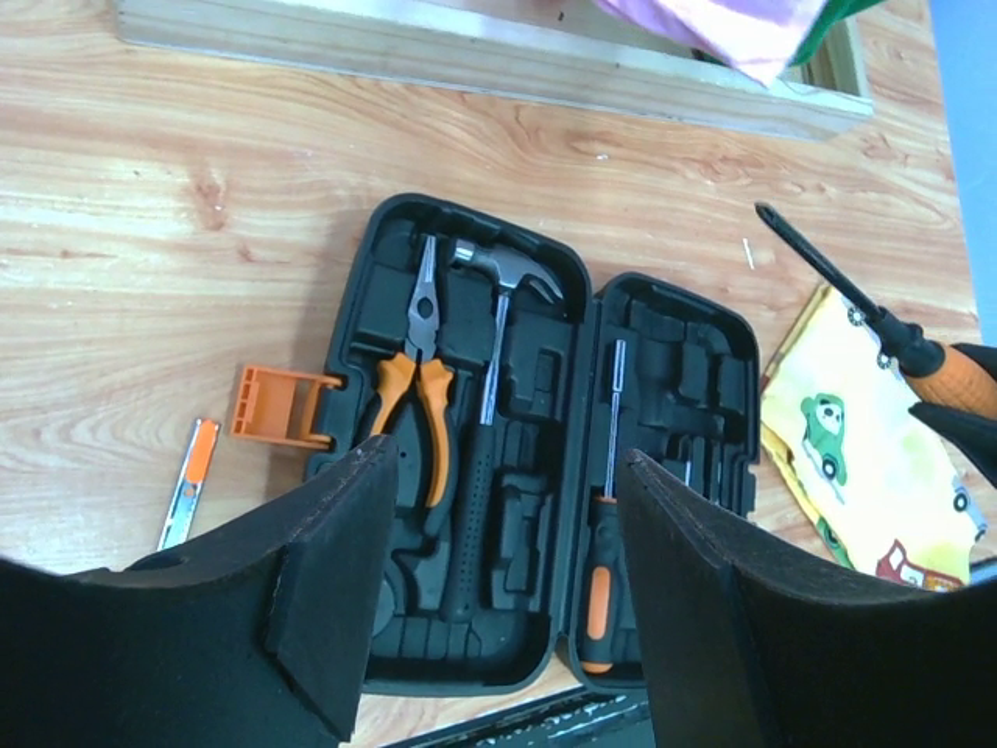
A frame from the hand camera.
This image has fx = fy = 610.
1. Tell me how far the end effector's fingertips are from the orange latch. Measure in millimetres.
About 192 millimetres
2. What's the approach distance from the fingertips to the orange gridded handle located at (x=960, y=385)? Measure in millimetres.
About 89 millimetres
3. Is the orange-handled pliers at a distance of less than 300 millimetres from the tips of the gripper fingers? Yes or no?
Yes
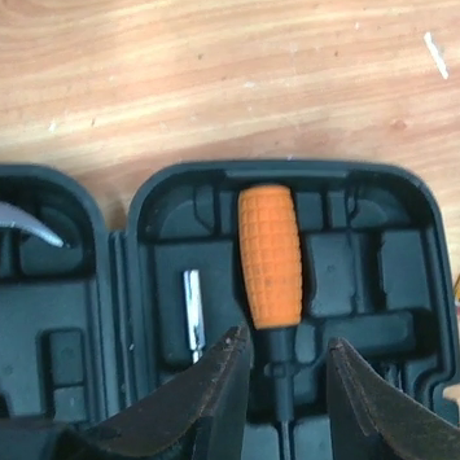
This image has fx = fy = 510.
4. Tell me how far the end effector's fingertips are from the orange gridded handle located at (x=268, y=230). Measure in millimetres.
About 83 millimetres
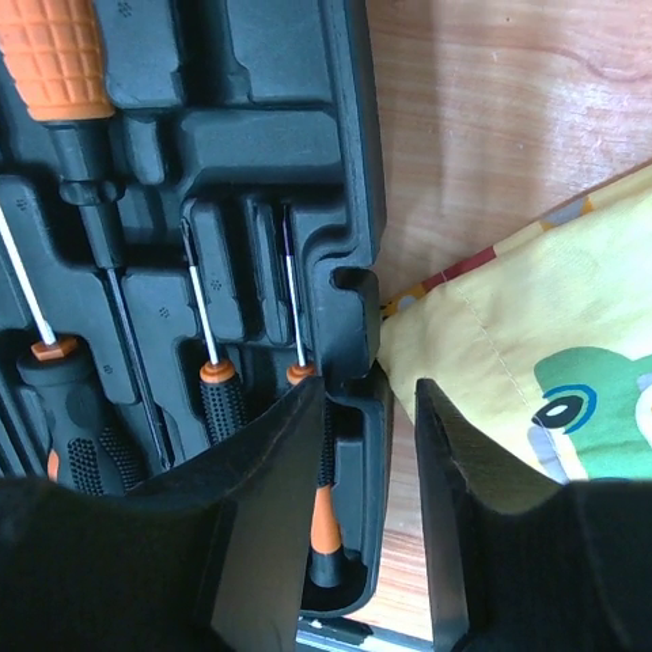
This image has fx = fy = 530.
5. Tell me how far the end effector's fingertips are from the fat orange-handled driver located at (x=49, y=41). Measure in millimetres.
About 117 millimetres
